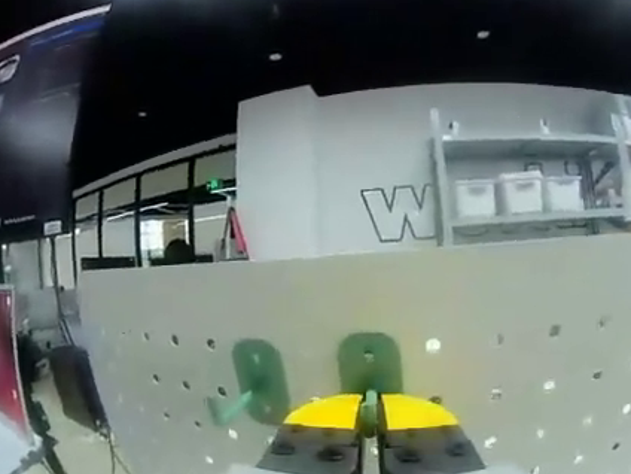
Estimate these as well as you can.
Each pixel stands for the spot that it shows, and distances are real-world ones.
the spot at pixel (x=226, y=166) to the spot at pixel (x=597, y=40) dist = 4.04 meters.
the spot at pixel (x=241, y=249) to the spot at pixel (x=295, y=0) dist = 1.95 meters.
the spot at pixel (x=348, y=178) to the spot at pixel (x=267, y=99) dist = 1.11 meters.
